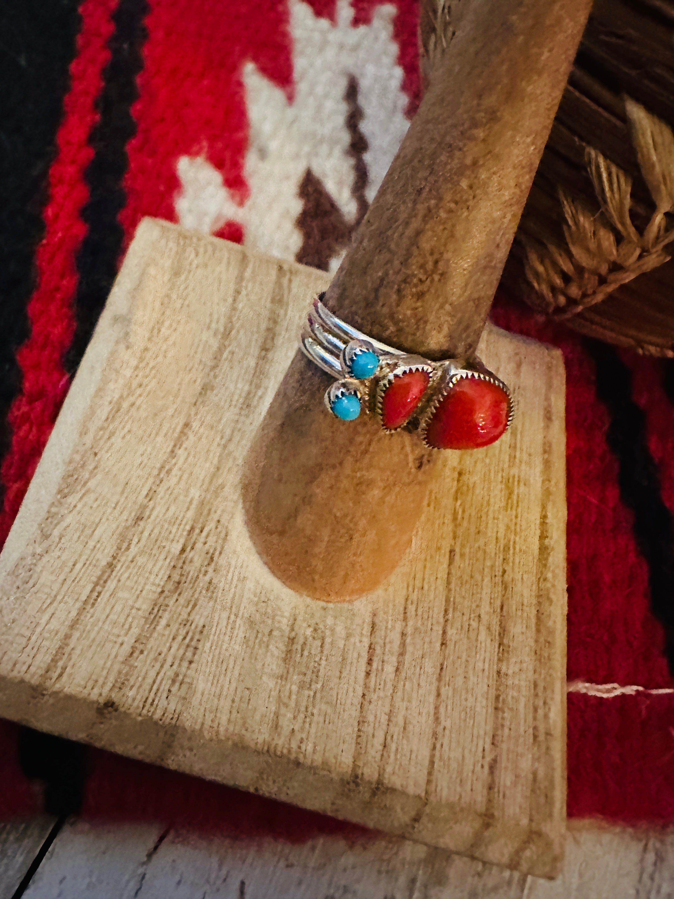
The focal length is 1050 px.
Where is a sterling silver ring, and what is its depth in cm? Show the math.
Pixel: (406, 386)
Edge pixels: (300, 341), (507, 429)
Apparent size = sqrt((507 - 300)**2 + (429 - 341)**2) = 225 px
True size ~ 2.2 cm
Distance = focal length * true size / apparent size = 1050 * 2.2 / 225 = 10.3 cm
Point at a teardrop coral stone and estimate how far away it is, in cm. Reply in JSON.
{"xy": [469, 415], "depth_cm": 10.5}
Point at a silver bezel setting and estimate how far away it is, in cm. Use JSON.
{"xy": [446, 388], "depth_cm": 10.4}
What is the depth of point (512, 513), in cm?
13.3
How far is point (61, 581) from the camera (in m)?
0.117
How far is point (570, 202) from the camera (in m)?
0.123
